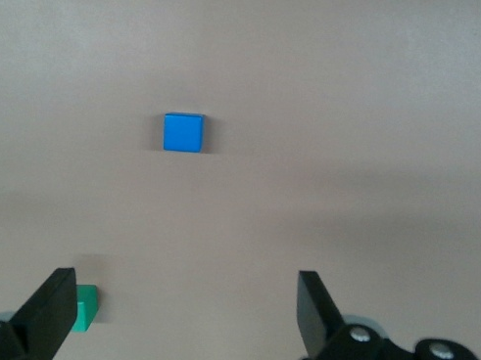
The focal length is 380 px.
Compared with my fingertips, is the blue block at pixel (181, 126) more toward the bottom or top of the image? Top.
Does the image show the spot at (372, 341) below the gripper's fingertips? Yes.
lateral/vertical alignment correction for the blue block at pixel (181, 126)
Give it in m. 0.032 m left, 0.040 m up.
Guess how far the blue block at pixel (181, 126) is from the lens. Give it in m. Around 0.516 m.
